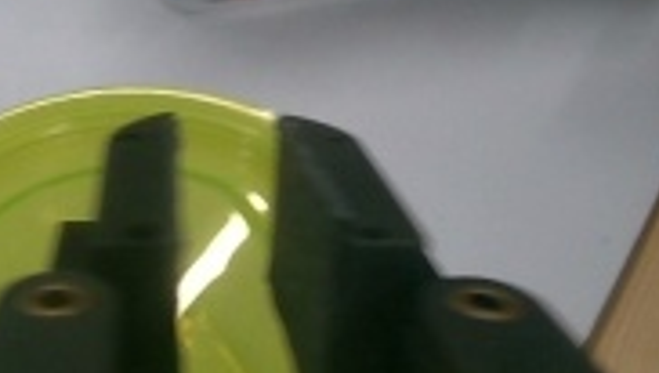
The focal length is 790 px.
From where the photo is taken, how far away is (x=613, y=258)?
24.1cm

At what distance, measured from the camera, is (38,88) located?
0.24 metres

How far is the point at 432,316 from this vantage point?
79 mm

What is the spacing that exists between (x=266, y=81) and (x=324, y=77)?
20mm

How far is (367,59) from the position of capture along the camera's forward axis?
0.909 ft

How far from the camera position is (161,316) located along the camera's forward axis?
0.267ft

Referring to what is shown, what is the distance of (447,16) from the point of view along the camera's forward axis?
29.8 centimetres

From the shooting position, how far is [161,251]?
8.2cm

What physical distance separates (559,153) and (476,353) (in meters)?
0.20

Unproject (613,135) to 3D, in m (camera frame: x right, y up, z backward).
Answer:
(0.088, 0.016, -0.272)

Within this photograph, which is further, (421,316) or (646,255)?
(646,255)

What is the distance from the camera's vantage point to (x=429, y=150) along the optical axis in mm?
255

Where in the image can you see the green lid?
(5, 244)

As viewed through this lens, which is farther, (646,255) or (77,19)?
(77,19)

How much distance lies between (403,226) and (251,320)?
0.371 ft

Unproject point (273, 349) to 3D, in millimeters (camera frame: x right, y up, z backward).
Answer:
(-14, -40, -193)

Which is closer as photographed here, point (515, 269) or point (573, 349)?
point (573, 349)

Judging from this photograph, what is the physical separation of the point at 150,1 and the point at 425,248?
219mm
